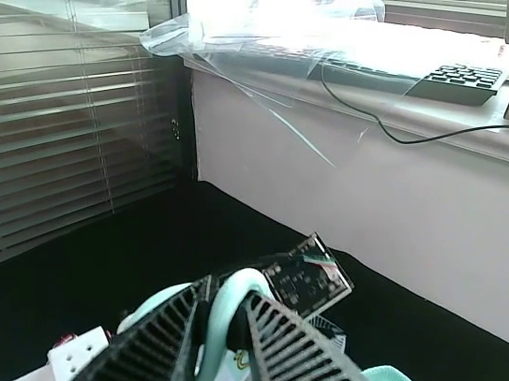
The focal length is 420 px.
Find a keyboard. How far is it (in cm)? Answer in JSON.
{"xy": [455, 82], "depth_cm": 48.4}
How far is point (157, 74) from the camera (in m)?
0.774
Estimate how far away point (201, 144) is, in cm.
85.7
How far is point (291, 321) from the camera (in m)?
0.113
